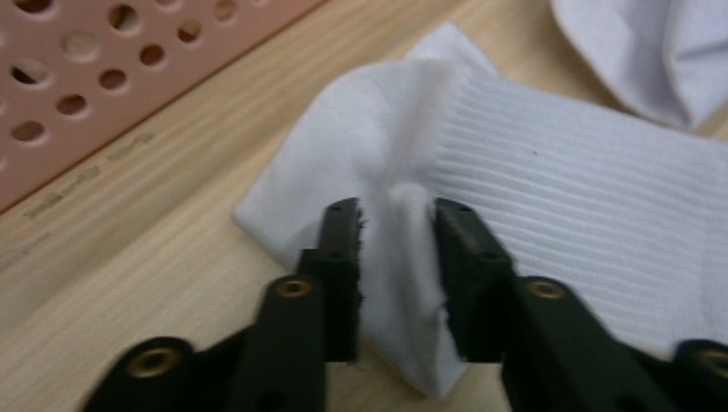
From the camera's point of view, which is nearer: the point at x=268, y=115 or the point at x=629, y=296?
point at x=629, y=296

Estimate the distance from the camera to the point at x=390, y=304. Measure in centimetres. Digits only.
9.4

Which one is closer to the lens, the point at x=88, y=151 or the point at x=421, y=127, in this image?
point at x=421, y=127

Say the depth of the point at x=349, y=84. Measure in centimetres. Digits only.
12.3

Compute the depth of the point at x=620, y=50 in camera coordinates. Measure in centimetres. Digits only.
14.6

